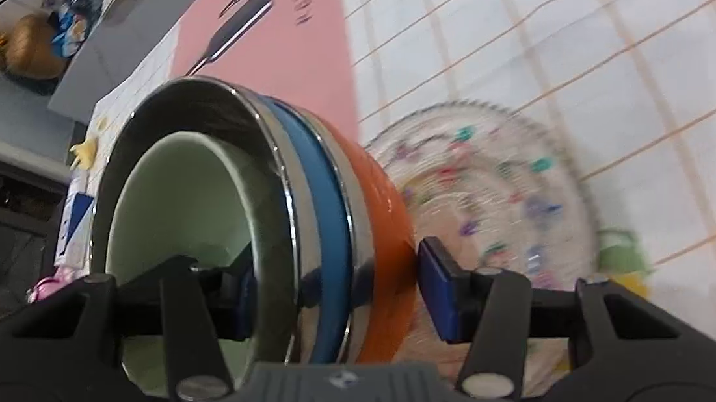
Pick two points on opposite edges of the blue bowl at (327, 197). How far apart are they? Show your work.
Real size ~ 6.2 cm
Edges: (298, 116), (340, 351)
Size in pixels = sqrt((340 - 298)**2 + (351 - 116)**2) = 239 px
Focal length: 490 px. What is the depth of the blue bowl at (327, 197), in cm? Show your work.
Depth = focal length * real size / size in pixels = 490 * 6.2 / 239 = 12.7 cm
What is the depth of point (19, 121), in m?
2.217
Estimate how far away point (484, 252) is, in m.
0.203
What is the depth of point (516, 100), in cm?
23.4
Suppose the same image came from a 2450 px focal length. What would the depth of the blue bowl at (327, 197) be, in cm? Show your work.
Depth = focal length * real size / size in pixels = 2450 * 6.2 / 239 = 63.6 cm
